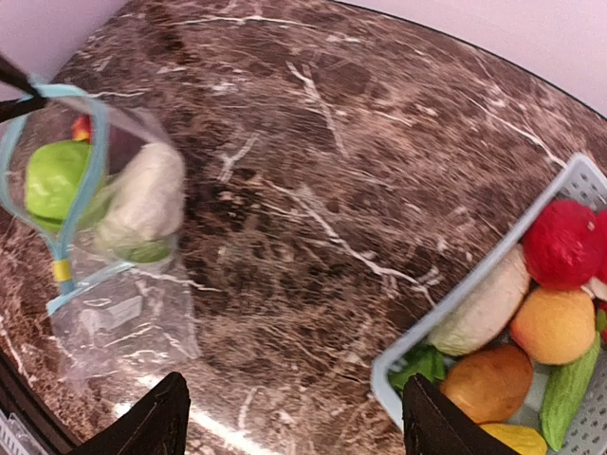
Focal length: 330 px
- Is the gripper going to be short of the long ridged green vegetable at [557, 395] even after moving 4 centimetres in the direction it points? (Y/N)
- Y
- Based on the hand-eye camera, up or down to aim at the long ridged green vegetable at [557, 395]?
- down
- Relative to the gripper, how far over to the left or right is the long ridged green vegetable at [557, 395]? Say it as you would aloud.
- right by twenty-four centimetres
